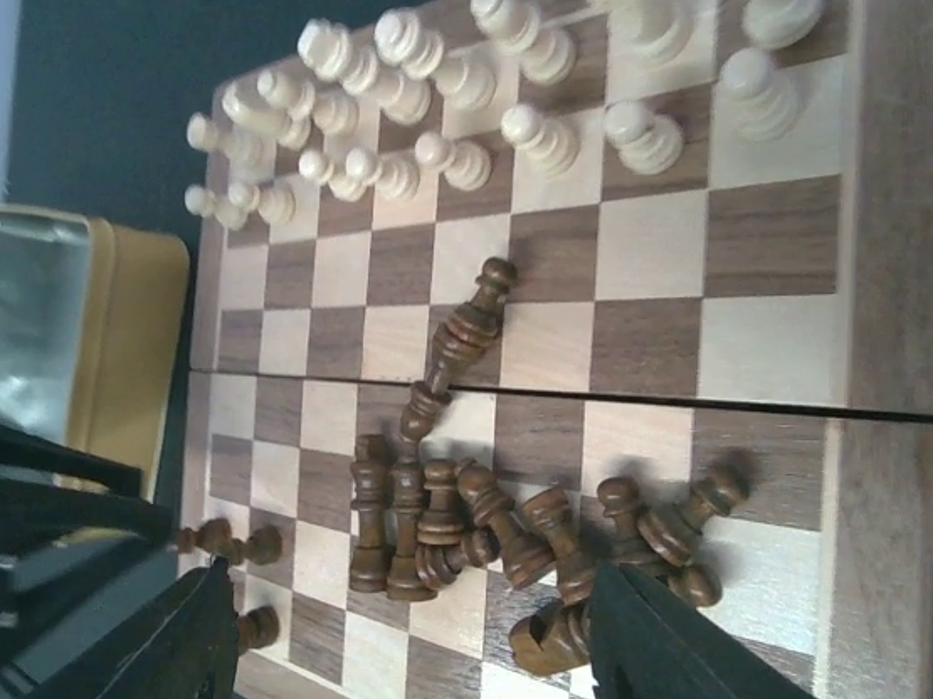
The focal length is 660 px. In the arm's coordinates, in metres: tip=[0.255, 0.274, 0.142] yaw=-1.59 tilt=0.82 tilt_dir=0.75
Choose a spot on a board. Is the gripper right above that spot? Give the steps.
Board: pixel (891, 219)
Spot straight below the gripper: (638, 526)
Offset right in the picture ≈ 0.059 m
Offset up in the picture ≈ 0.073 m
Picture right, in the arm's axes = (cos(yaw), sin(yaw)) = (cos(-1.59), sin(-1.59)) = (-0.019, -1.000)
Picture up, in the arm's axes = (-sin(yaw), cos(yaw)) = (1.000, -0.019)
Move = offset right · picture right + offset up · picture up = 0.059 · (-0.019, -1.000) + 0.073 · (1.000, -0.019) = (0.072, -0.060) m
New position = tip + move = (0.255, 0.274) + (0.072, -0.060) = (0.327, 0.214) m
Distance to move = √(0.072² + (-0.060)²) = 0.094 m
Lined up (within 0.02 m)? 0.094 ≥ 0.02, so no
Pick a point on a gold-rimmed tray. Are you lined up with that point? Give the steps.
Gold-rimmed tray: pixel (115, 328)
Spot straight below the gripper: (638, 526)
Offset right in the picture ≈ -0.271 m
Offset up in the picture ≈ 0.082 m
Picture right, in the arm's axes = (cos(yaw), sin(yaw)) = (cos(-1.59), sin(-1.59)) = (-0.019, -1.000)
Picture up, in the arm's axes = (-sin(yaw), cos(yaw)) = (1.000, -0.019)
Move = offset right · picture right + offset up · picture up = -0.271 · (-0.019, -1.000) + 0.082 · (1.000, -0.019) = (0.087, 0.269) m
New position = tip + move = (0.255, 0.274) + (0.087, 0.269) = (0.342, 0.543) m
Distance to move = √(0.087² + 0.269²) = 0.283 m
Lined up (within 0.02 m)? 0.283 ≥ 0.02, so no
